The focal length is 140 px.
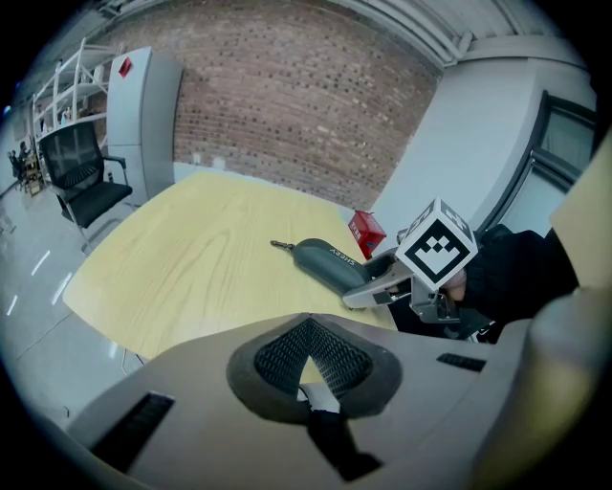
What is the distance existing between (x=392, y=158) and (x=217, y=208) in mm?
1932

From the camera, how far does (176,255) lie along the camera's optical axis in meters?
0.194

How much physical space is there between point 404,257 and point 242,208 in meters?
0.373

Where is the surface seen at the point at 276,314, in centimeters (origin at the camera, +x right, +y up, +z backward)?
(-4.6, -10.1, -19.0)

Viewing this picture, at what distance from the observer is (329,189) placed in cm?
171.5

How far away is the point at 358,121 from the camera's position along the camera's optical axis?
1.201 metres

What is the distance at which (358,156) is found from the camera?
1459mm

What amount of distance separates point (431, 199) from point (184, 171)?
2716 mm

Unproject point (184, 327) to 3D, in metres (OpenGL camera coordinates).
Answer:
(-0.154, -0.104, -0.129)

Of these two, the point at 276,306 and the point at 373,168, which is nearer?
the point at 276,306

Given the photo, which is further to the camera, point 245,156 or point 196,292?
point 245,156

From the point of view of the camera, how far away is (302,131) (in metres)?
1.264

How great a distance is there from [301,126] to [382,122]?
2.865 ft

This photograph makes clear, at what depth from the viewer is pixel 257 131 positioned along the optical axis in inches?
48.05

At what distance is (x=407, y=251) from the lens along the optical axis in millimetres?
140

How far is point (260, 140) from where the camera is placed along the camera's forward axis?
4.207ft

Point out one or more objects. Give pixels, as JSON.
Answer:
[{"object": "white cabinet", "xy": [143, 111]}, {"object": "black office chair", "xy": [82, 176]}, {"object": "dark grey glasses case", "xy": [329, 264]}]

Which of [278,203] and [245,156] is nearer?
[278,203]
